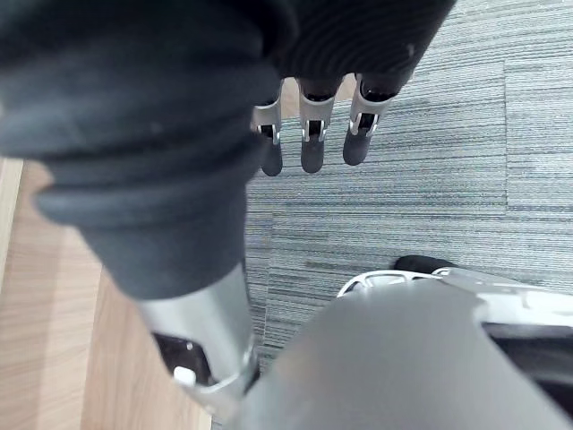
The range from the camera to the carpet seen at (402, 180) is 57.5 centimetres.
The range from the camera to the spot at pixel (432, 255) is 53.8 centimetres.
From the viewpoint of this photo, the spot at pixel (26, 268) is 58.9 centimetres away.
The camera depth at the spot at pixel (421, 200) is 55.7 centimetres.
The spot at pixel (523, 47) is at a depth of 52.3 centimetres.
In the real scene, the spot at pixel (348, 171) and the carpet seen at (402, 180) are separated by 11.5 centimetres, point to point.
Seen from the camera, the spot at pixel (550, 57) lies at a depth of 50.4 centimetres.
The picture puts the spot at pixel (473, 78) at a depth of 55.0 centimetres.
